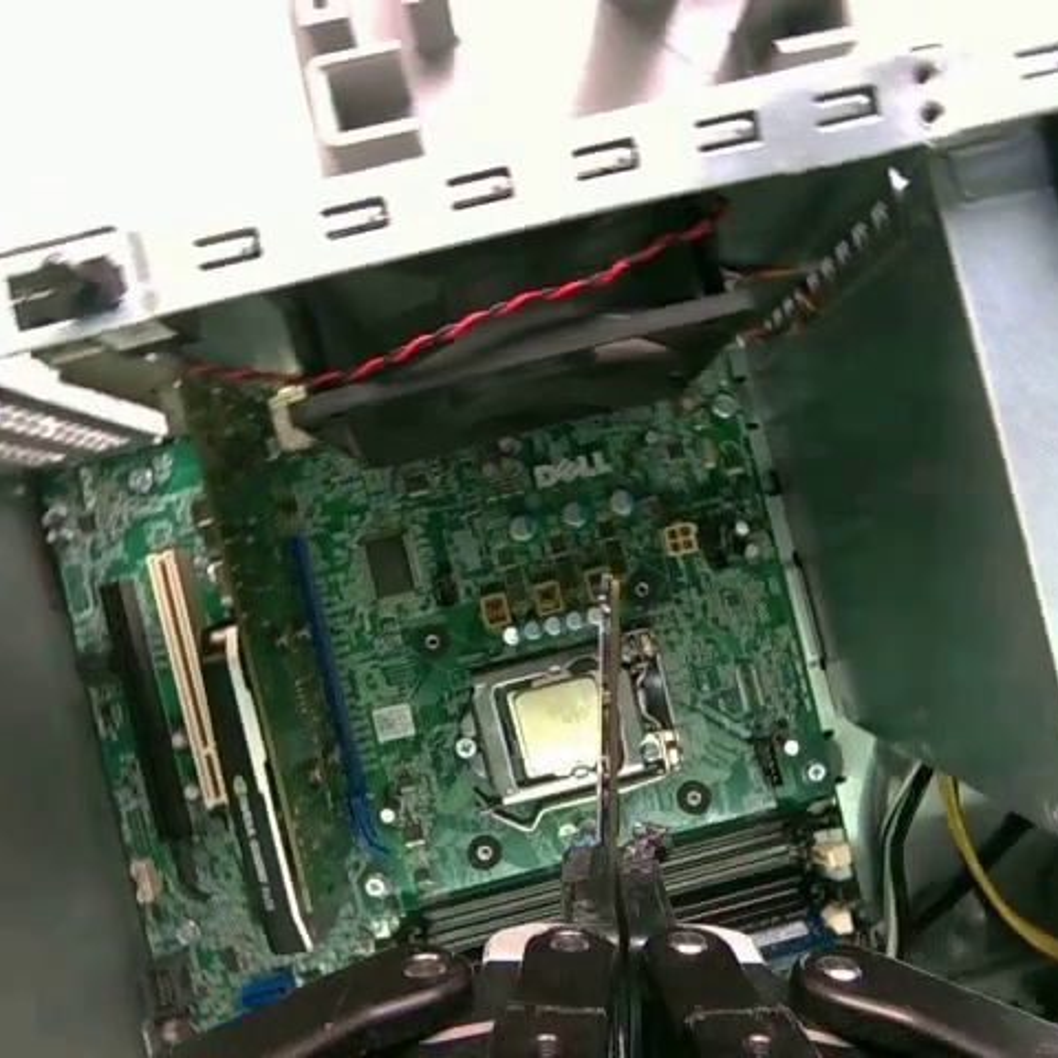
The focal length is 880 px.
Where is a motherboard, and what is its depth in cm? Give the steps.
Location: (342, 671)
Edge pixels: (95, 723), (795, 617)
Size in pixels = sqrt((795 - 95)^2 + (723 - 617)^2) = 708 px
Real size: about 24.5 cm
Distance = focal length * real size / size in pixels = 880 * 24.5 / 708 = 30.5 cm
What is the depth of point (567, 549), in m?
0.305
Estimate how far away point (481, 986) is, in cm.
10.5
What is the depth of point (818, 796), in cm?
30.6
